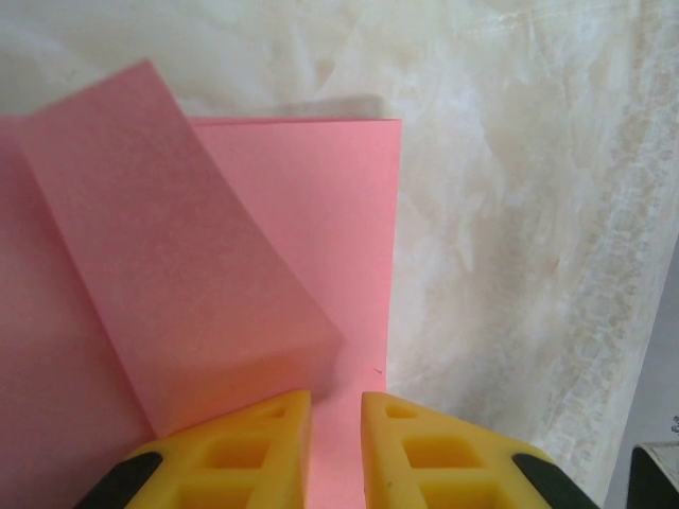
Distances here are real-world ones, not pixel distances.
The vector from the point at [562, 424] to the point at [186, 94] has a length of 299 millimetres.
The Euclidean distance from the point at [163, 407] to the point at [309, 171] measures 54 millimetres.
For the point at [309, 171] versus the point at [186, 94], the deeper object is the point at [309, 171].
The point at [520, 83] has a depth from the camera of 134 millimetres.
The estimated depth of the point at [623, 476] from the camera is 522 millimetres.
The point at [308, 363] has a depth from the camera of 101 millimetres.
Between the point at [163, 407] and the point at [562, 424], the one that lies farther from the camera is the point at [562, 424].
